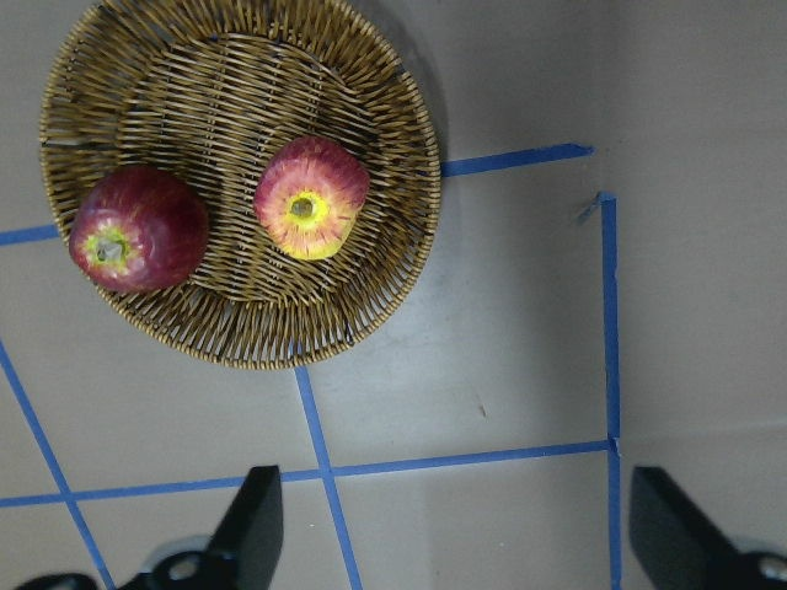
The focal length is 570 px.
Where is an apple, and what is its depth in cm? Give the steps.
Pixel: (312, 187)
Endpoints: (283, 249), (336, 143)
Apparent size = √((336 - 283)² + (249 - 143)²) = 119 px
True size ≈ 7.1 cm
Depth = focal length × true size / apparent size = 570 × 7.1 / 119 = 34.0 cm
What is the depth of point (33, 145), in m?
0.392
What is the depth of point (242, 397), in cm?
46.8
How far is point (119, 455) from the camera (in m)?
0.496
